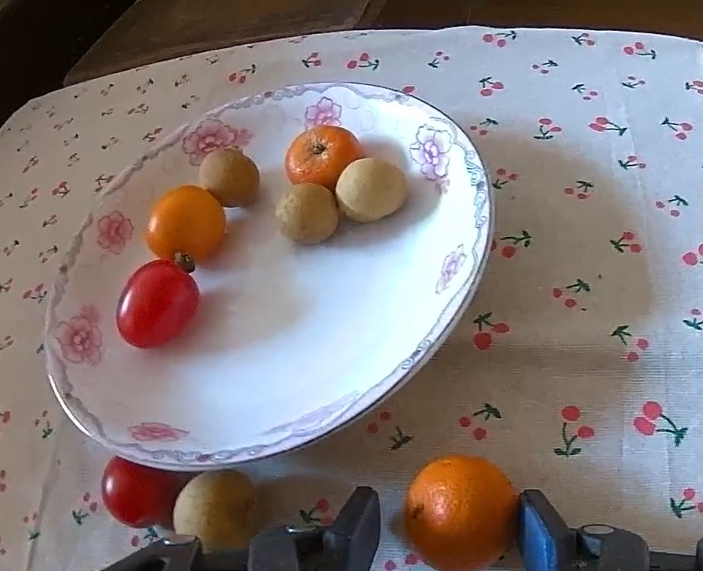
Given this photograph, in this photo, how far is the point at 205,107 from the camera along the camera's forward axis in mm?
342

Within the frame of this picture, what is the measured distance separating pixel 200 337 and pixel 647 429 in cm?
17.2

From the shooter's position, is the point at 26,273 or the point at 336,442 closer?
the point at 336,442

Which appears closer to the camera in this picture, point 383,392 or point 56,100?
point 383,392

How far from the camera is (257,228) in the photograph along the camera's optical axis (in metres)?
0.249

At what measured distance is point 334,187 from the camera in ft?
0.772

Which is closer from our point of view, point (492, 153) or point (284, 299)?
point (284, 299)

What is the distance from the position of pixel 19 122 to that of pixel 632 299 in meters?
0.492

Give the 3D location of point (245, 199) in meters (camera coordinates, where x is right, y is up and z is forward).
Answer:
(-0.049, 0.040, 0.252)

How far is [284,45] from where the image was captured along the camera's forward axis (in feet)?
1.167

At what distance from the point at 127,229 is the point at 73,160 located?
0.143 meters

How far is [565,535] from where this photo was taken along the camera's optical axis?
0.094m

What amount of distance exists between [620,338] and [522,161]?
10.1 cm

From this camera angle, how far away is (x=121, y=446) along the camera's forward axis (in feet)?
0.551

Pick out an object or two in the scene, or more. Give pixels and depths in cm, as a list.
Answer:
- dark wooden bench (260, 1): 42.2 cm
- cherry-print cloth (666, 302): 18.6 cm
- small orange (459, 512): 12.3 cm

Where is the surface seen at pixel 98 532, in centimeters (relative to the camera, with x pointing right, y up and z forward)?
(-10.3, -9.1, 19.0)

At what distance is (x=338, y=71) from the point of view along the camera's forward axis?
12.79 inches

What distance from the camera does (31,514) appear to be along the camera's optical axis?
0.659 feet
